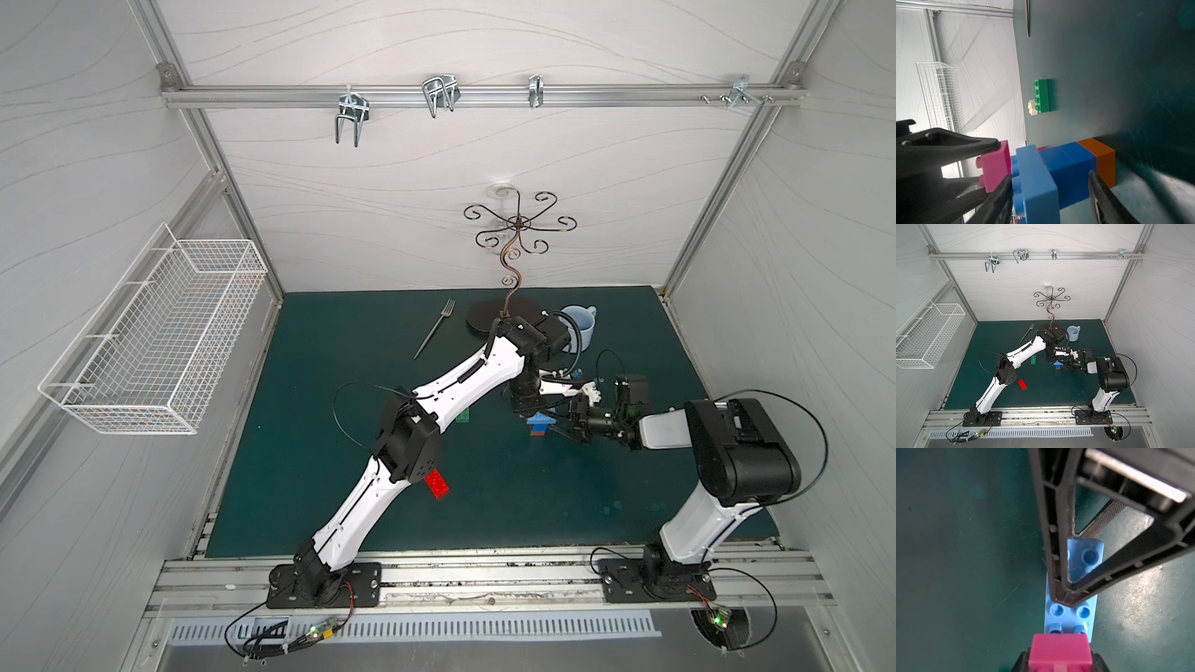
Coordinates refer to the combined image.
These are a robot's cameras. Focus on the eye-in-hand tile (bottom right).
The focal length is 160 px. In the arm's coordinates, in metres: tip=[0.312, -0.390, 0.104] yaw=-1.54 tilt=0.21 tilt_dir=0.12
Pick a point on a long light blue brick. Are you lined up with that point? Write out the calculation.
Long light blue brick: pixel (1069, 616)
Spot straight below the gripper: (1062, 663)
Gap right in the picture ~ 0.005 m
Gap up in the picture ~ 0.018 m
Picture right, in the arm's axes = (cos(yaw), sin(yaw)) = (cos(-1.54), sin(-1.54)) = (0.031, -1.000)
Picture up, in the arm's axes = (-sin(yaw), cos(yaw)) = (1.000, 0.031)
Move = gap right * picture right + gap up * picture up = 0.005 * (0.031, -1.000) + 0.018 * (1.000, 0.031) = (0.018, -0.004) m
Goal = tip + move = (0.312, -0.390) + (0.018, -0.004) = (0.330, -0.394) m
Distance to move = sqrt(0.018**2 + (-0.004)**2) = 0.018 m
Lined up (within 0.02 m)? 0.018 < 0.02, so yes
